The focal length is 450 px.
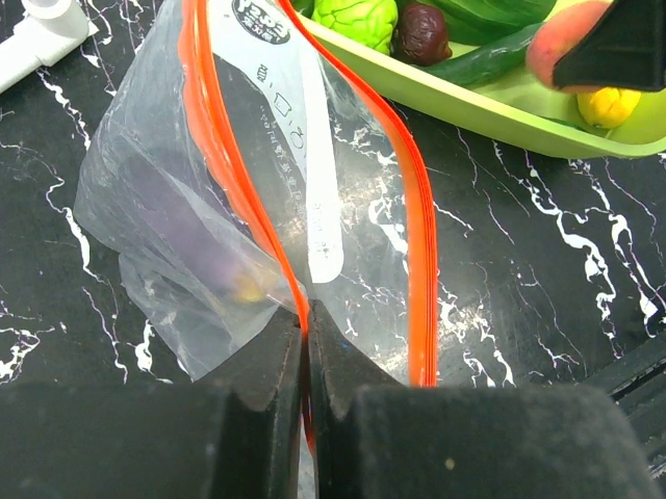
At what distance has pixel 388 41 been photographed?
34.2cm

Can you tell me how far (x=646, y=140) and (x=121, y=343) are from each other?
42.5cm

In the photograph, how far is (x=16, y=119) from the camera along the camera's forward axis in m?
0.336

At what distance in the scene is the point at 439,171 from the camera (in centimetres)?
39.1

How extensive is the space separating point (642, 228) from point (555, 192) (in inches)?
3.53

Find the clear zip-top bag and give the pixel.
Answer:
(159, 208)

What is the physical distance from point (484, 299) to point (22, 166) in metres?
0.384

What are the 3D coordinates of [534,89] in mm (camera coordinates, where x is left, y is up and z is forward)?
(-181, 144, 413)

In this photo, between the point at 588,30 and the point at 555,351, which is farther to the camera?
the point at 555,351

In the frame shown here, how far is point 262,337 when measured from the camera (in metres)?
0.104

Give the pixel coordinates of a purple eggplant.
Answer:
(191, 244)

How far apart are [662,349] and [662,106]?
207 millimetres

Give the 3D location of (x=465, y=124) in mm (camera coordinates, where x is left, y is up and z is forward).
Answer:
(-108, 103, 375)

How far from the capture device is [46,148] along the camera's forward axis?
337 millimetres

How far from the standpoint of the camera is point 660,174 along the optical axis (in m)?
0.428

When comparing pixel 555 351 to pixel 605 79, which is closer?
pixel 605 79

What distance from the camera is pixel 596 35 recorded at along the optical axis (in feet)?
0.982

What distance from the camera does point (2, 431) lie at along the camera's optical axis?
1.18 inches

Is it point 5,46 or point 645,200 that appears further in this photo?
point 645,200
